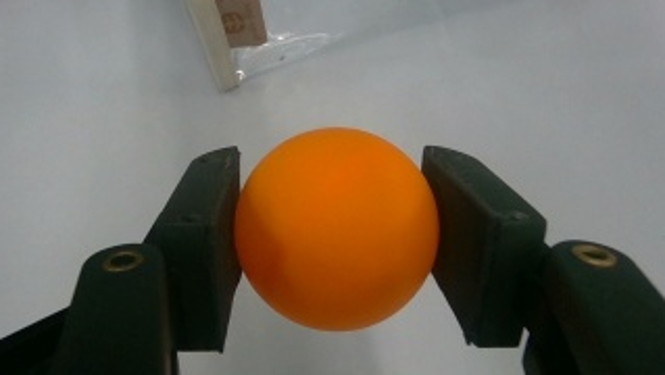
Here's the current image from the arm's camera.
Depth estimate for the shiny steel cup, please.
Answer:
Not visible
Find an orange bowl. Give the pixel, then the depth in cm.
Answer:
Not in frame
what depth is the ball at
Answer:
8.5 cm
